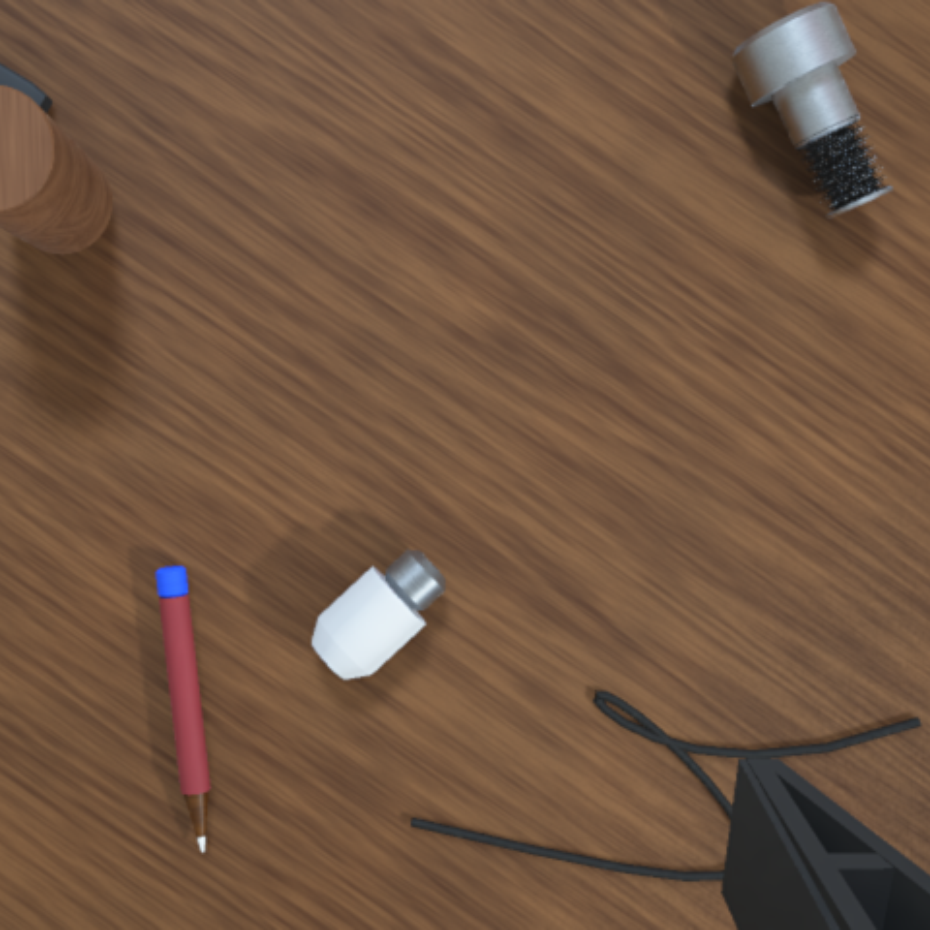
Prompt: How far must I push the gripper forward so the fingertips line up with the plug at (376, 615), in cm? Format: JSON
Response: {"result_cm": 22.1}

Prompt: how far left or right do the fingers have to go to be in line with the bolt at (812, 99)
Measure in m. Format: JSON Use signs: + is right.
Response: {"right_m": 0.140}

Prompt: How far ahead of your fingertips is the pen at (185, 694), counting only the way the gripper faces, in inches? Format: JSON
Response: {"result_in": 8.9}

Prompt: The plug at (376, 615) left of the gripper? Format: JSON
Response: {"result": false}

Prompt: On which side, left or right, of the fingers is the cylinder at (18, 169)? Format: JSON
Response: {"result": "left"}

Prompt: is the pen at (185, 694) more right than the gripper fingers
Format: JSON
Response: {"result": false}

